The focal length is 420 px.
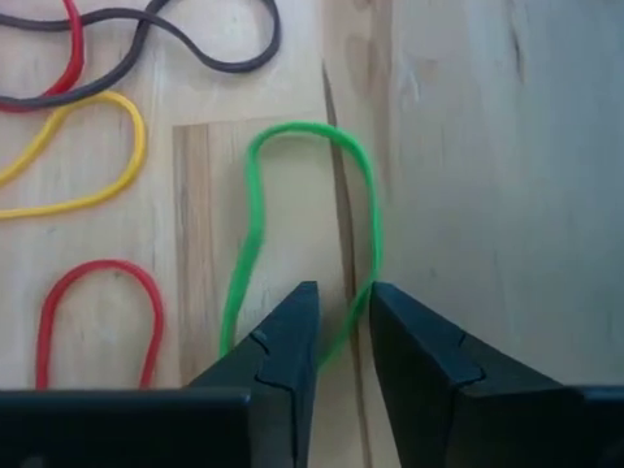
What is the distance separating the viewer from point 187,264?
111mm

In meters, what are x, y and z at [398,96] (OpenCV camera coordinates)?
(0.024, -0.038, 0.118)

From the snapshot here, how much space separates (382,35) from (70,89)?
9.1 centimetres

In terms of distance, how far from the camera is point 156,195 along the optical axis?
0.11m

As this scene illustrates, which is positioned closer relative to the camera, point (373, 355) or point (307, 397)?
point (307, 397)

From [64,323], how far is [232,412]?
0.312 ft

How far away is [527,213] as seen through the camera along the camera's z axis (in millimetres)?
112

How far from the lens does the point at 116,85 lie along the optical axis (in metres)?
0.12

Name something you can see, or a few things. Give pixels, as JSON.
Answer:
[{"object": "thin green rubber band", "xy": [286, 213]}]

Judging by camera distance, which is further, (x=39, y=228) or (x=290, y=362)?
(x=39, y=228)

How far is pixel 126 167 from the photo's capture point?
116mm

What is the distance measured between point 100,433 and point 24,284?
97 mm

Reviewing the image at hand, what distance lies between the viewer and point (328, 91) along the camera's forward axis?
0.12 m

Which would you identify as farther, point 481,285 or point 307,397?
point 481,285

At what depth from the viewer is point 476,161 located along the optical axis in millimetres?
114

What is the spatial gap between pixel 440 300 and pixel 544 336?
27mm

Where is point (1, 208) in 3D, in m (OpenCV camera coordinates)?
(-0.085, -0.007, 0.114)

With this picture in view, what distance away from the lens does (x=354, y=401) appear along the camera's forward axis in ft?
0.34
